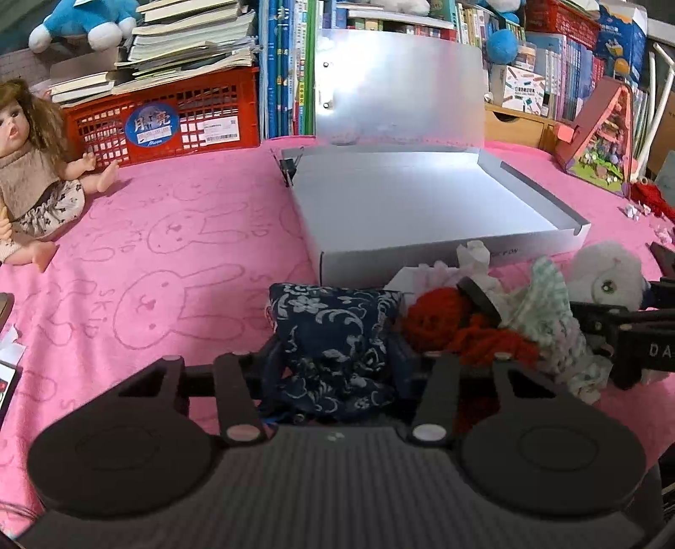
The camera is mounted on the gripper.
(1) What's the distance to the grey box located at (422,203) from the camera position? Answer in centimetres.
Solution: 32.5 centimetres.
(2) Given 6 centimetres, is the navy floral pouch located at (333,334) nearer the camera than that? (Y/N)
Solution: N.
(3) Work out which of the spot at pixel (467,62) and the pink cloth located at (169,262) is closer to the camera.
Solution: The pink cloth located at (169,262).
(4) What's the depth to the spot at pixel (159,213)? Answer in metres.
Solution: 0.306 metres.
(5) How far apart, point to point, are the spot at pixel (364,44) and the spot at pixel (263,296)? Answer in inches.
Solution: 18.5 inches.
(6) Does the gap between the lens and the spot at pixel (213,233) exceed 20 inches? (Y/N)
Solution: N.
